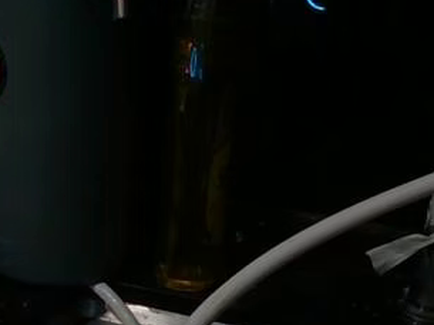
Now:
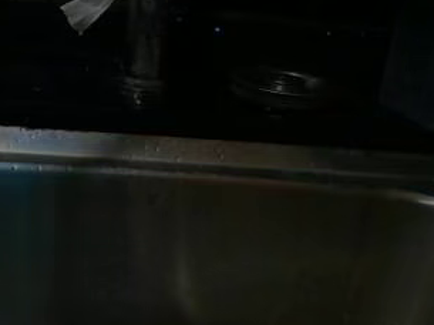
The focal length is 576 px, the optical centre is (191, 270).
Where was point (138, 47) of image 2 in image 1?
[428, 285]
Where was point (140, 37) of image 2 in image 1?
[432, 279]
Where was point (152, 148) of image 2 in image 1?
out of view
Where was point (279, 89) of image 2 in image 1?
out of view
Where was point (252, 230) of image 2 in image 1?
out of view
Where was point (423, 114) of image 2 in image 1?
out of view
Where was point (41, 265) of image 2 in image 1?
out of view
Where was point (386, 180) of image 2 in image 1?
out of view
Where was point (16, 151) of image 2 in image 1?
out of view
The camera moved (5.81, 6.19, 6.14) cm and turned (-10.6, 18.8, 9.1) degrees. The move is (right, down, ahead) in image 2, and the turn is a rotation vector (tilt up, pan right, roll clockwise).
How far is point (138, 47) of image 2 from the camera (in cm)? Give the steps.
In image 1: (428, 285)
Lens distortion: small
With the camera's turn undone = (428, 285) rotated by (10.6, -18.8, -9.1) degrees = (220, 159)
Parallax in y = 159 - 47 = 112 px
Pixels from centre = 159 - 270 = -111 px
Depth = (focal length · move down - pixels from centre · move ahead) / parallax = (576 · 6.19 - (-111) · 6.14) / 112 = (3565.44 - (-681.54)) / 112 = 4246.98 / 112 = 37.9 cm
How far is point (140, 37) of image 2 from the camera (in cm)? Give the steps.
In image 1: (432, 279)
Lens distortion: small
With the camera's turn undone = (432, 279) rotated by (10.6, -18.8, -9.1) degrees = (223, 153)
Parallax in y = 153 - 37 = 116 px
Pixels from centre = 153 - 270 = -117 px
Depth = (focal length · move down - pixels from centre · move ahead) / parallax = (576 · 6.19 - (-117) · 6.14) / 116 = (3565.44 - (-718.38)) / 116 = 4283.82 / 116 = 36.9 cm
